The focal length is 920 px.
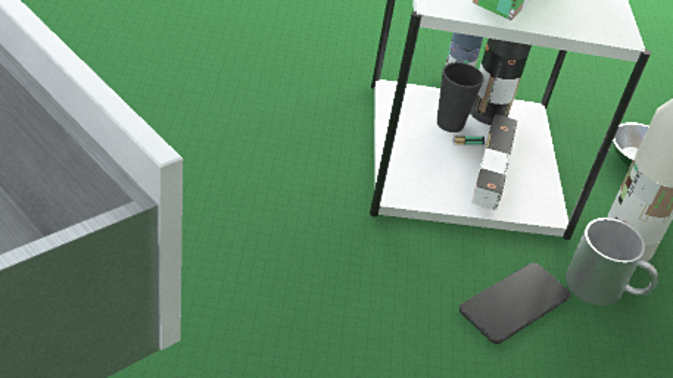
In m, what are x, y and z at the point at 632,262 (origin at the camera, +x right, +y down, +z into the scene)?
(0.399, 0.098, 1.201)

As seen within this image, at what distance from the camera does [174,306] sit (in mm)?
510

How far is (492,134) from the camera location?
4.693 ft

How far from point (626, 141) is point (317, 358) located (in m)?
0.722

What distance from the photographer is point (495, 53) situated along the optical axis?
1.425 m

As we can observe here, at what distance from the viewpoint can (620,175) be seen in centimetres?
148.2

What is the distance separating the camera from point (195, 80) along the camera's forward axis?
1512 millimetres

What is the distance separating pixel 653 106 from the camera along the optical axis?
5.408 ft

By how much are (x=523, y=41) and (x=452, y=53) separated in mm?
426

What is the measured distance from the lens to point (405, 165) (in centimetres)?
140.0

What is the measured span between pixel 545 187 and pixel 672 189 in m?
0.227

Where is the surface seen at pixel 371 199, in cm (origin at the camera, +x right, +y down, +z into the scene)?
(5.3, 1.5, 135.8)

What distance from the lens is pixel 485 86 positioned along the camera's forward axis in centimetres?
146.7
